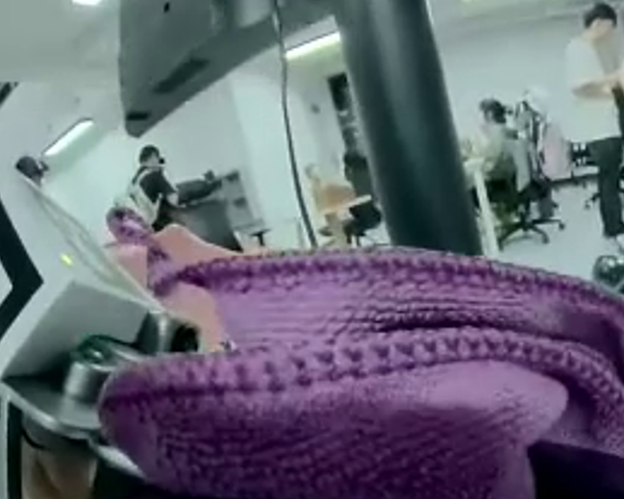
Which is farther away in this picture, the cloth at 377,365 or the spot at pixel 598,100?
the spot at pixel 598,100

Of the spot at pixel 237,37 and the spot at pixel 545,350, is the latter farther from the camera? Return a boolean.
false

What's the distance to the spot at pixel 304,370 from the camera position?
about 0.069 m

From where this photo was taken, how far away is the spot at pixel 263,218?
about 4.240 m

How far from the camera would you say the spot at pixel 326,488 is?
about 0.069 m

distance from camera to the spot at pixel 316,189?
about 1.980 m

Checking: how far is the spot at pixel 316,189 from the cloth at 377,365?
about 1.940 m

